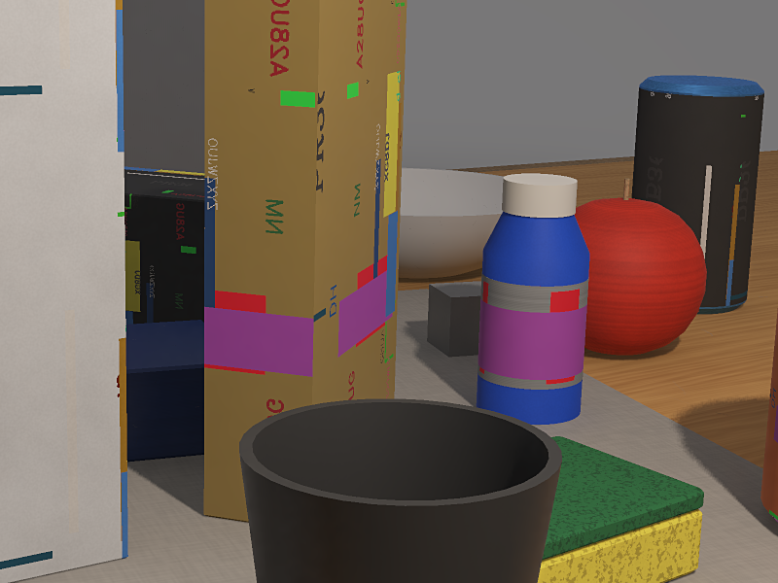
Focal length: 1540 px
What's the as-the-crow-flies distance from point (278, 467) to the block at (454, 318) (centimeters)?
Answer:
36.0
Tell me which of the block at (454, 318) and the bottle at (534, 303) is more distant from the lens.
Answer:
block
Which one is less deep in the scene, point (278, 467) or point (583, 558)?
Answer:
point (278, 467)
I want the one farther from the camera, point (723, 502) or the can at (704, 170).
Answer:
can at (704, 170)
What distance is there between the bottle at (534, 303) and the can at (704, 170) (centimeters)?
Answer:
22.7
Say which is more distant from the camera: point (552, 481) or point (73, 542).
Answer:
point (73, 542)
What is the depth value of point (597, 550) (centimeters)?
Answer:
45.1
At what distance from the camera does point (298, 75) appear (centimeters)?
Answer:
47.6
